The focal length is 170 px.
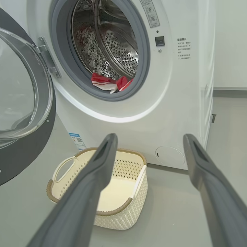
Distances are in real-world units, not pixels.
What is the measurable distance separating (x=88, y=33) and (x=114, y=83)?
216 millimetres

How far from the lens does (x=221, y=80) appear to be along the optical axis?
0.860 m

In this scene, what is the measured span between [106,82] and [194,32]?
33.8cm

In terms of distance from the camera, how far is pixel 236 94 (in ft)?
2.966

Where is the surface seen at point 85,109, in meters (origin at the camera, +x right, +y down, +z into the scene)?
(-0.131, -0.048, 0.617)

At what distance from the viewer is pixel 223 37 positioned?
73.5cm

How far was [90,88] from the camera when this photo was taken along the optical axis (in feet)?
1.864

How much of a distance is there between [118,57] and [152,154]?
1.341ft

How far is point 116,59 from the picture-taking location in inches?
27.36

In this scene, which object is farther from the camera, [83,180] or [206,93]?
[206,93]

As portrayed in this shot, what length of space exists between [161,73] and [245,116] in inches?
23.31

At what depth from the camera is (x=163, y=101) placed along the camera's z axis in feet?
1.434

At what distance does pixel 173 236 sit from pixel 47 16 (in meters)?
0.676

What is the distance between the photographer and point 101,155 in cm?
8.7

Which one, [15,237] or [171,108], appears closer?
[171,108]

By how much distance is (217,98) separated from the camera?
92.2cm

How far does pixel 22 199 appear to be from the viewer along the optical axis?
67.9 centimetres

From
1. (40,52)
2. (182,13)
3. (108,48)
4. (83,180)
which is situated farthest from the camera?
(108,48)

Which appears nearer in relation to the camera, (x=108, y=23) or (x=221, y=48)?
(x=108, y=23)

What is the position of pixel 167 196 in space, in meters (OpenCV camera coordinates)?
(0.138, 0.229, 0.521)

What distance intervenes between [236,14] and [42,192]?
108.2 cm

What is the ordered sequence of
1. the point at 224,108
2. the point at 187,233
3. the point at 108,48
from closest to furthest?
the point at 187,233, the point at 108,48, the point at 224,108

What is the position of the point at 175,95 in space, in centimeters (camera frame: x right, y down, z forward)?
(12.9, -7.0, 41.2)
